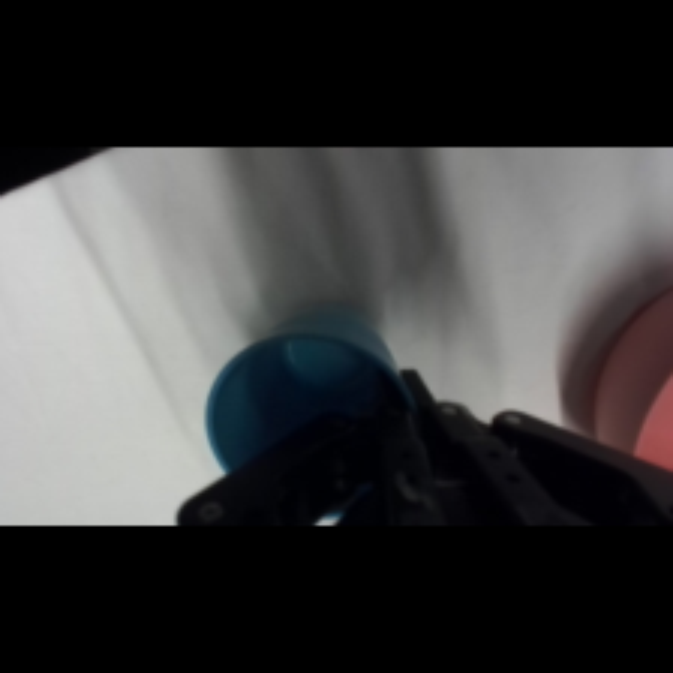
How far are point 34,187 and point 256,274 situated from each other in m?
0.114

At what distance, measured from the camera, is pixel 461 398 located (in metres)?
0.220

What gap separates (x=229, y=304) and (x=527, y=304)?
0.164 m

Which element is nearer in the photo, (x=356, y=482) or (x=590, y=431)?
(x=356, y=482)

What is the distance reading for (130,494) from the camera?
0.801ft

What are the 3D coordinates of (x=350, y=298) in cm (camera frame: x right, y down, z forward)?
(0.7, -2.3, 19.8)

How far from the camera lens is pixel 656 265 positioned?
194mm

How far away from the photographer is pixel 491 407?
0.731 feet

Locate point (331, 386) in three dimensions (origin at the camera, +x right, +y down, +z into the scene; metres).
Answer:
(-0.003, 0.025, 0.201)

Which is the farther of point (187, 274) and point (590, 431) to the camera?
point (590, 431)

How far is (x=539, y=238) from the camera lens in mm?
188

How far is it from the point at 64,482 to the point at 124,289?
14.5 cm

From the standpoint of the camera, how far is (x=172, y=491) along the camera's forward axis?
24.4 centimetres

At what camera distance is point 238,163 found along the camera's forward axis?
17.4 cm

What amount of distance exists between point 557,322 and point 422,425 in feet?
0.433

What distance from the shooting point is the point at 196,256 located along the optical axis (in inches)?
7.47

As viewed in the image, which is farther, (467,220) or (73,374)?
(73,374)

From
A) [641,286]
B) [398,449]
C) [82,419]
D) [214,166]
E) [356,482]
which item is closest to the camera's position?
[398,449]

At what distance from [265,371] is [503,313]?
0.133 meters

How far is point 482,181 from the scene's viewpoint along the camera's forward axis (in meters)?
0.178

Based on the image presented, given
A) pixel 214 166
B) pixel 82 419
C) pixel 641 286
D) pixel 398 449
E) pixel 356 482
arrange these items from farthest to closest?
pixel 82 419 > pixel 641 286 > pixel 214 166 > pixel 356 482 > pixel 398 449

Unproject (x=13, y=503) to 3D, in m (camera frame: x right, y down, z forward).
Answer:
(-0.220, 0.110, 0.246)

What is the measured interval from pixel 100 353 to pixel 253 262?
10.5 cm
